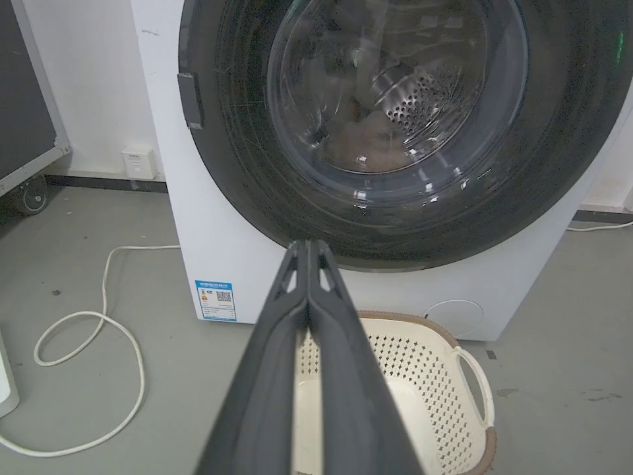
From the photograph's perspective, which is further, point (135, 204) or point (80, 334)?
point (135, 204)

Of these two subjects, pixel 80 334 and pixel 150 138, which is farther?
pixel 150 138

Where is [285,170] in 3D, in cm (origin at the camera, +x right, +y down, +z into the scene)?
(-4.4, -9.3, 44.7)

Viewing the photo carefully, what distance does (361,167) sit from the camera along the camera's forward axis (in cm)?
48.5

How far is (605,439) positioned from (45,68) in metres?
1.62

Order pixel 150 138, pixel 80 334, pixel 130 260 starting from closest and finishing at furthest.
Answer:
pixel 80 334 < pixel 130 260 < pixel 150 138

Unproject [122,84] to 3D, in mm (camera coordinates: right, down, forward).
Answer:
(-585, -460, 936)

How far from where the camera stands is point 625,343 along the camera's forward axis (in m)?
0.70

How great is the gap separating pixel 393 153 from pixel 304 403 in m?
0.42

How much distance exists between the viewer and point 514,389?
614 mm

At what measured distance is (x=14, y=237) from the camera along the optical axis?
90.8cm

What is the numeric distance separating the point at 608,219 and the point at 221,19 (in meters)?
1.34

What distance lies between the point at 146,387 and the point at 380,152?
572 millimetres

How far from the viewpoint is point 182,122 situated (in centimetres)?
41.3

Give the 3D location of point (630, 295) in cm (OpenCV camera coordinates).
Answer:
(82.3, 15.4, 82.2)

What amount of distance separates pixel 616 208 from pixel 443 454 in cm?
110.8

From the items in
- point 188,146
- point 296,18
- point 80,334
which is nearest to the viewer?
point 296,18

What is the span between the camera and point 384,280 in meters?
0.57

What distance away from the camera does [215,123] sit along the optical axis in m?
0.39

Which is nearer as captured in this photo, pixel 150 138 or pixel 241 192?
pixel 241 192

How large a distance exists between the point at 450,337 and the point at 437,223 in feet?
0.62

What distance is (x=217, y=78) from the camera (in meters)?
0.36

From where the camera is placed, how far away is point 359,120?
452 millimetres
